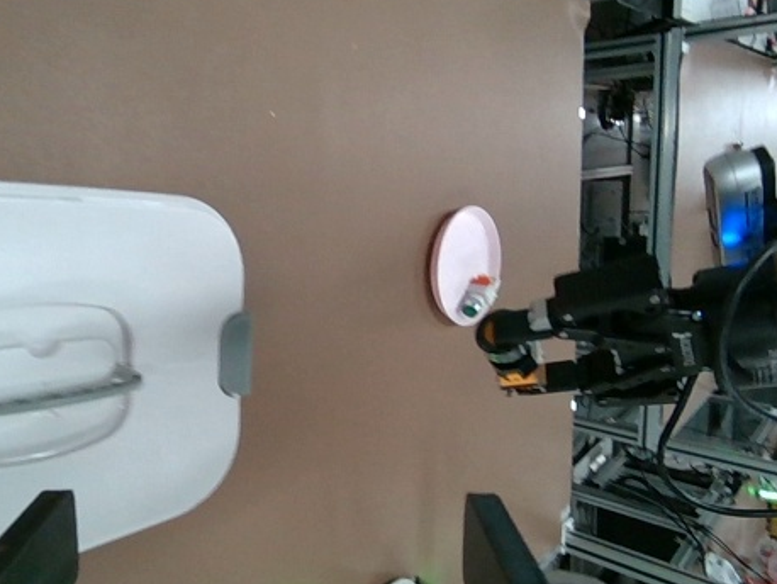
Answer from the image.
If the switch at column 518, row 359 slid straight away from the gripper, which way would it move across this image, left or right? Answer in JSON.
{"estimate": "right"}
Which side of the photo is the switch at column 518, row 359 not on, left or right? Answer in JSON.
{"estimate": "left"}
